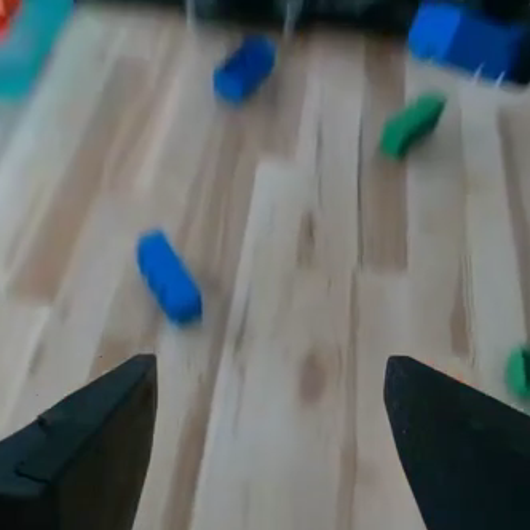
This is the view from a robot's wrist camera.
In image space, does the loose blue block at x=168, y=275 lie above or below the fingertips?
In the picture, the loose blue block at x=168, y=275 is above the fingertips.
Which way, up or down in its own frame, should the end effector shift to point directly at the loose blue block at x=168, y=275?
Move the gripper down.
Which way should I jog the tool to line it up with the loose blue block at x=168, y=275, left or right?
It's left for the loose blue block at x=168, y=275.
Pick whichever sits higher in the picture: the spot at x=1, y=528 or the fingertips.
The fingertips are higher in the picture.
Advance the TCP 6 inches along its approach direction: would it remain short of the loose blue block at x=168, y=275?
yes
